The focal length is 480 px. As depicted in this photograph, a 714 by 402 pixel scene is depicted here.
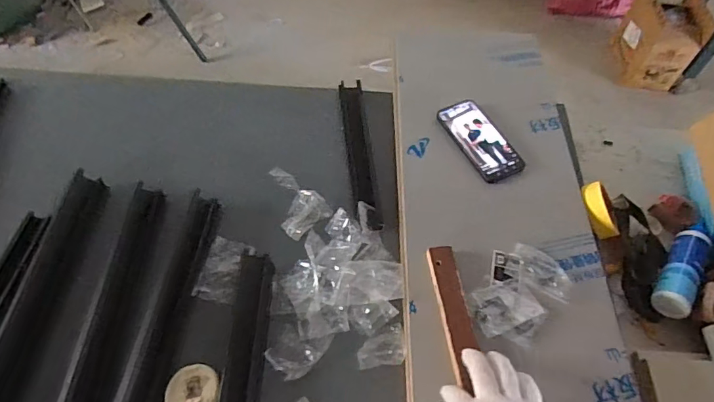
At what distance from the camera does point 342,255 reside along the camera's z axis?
2.248 ft

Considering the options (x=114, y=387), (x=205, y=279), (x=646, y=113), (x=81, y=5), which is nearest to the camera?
(x=114, y=387)

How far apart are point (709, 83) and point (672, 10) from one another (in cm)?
37.9

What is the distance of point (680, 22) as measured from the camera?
169.9 centimetres

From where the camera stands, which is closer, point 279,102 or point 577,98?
point 279,102

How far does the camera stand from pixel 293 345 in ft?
2.087

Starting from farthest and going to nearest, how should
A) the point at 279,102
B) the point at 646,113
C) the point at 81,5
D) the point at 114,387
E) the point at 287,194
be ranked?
1. the point at 81,5
2. the point at 646,113
3. the point at 279,102
4. the point at 287,194
5. the point at 114,387

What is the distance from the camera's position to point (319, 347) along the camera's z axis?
0.638 meters

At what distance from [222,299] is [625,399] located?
21.23 inches

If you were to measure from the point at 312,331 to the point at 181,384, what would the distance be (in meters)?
0.173

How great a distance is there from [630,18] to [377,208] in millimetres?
1687

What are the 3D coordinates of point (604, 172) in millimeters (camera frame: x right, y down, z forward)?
(454, -52, 874)

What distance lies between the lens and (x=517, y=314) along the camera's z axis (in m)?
0.628

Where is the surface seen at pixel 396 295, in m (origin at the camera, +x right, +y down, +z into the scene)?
(0.053, 0.129, 0.649)

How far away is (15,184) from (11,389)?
33.0cm

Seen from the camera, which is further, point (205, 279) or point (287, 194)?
point (287, 194)

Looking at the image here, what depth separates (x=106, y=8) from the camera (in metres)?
2.294

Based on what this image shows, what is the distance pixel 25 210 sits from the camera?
741 mm

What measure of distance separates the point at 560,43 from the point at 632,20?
299mm

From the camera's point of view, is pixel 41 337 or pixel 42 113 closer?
pixel 41 337

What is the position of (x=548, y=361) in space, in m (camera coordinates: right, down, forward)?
(0.241, 0.202, 0.600)

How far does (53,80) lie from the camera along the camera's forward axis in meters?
0.833

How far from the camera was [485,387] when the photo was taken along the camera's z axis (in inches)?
20.50
